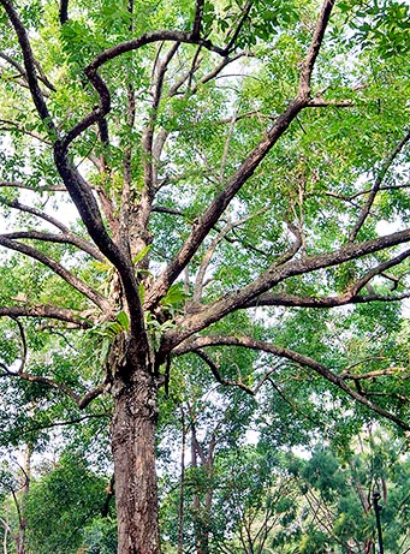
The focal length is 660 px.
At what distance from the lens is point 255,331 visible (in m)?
12.9

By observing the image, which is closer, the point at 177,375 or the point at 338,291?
the point at 338,291

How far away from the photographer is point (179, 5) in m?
7.52

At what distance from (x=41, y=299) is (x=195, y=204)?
313cm

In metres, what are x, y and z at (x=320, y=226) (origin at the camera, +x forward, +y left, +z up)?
(10.05, -1.72, 0.76)

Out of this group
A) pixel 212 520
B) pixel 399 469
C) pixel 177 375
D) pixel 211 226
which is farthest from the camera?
pixel 399 469

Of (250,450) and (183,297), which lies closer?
(183,297)

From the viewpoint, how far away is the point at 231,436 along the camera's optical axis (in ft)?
52.4

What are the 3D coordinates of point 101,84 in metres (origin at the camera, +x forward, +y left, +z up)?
(4.88, 0.78, 1.45)

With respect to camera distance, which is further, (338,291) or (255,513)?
(255,513)

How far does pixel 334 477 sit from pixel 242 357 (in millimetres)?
7186

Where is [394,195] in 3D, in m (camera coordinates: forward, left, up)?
(8.87, -2.48, 1.07)

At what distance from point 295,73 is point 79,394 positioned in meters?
5.64

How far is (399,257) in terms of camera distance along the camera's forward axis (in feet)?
24.1

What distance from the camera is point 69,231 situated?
8.49 m

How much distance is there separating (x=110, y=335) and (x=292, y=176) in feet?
10.7

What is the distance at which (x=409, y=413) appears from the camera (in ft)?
29.2

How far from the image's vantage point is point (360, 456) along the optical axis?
60.5 feet

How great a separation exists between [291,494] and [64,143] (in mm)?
16005

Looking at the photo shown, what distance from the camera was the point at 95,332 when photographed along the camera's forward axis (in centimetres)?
747

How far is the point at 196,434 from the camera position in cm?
1645

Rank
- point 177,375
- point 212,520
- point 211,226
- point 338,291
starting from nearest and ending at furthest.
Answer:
point 211,226
point 338,291
point 177,375
point 212,520

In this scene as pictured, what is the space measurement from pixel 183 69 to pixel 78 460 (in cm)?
841
